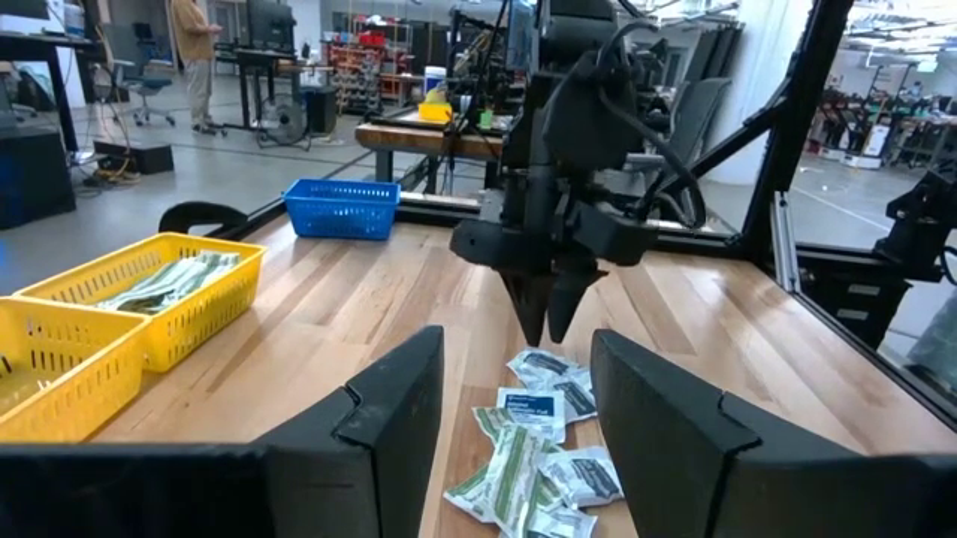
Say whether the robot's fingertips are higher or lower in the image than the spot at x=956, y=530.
higher
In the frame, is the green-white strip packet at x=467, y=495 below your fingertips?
yes
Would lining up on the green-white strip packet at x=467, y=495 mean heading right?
no
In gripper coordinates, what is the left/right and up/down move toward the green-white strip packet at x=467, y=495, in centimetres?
left: 1.9 cm / down: 16.8 cm
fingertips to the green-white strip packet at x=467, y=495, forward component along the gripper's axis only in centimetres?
about 13.1 cm
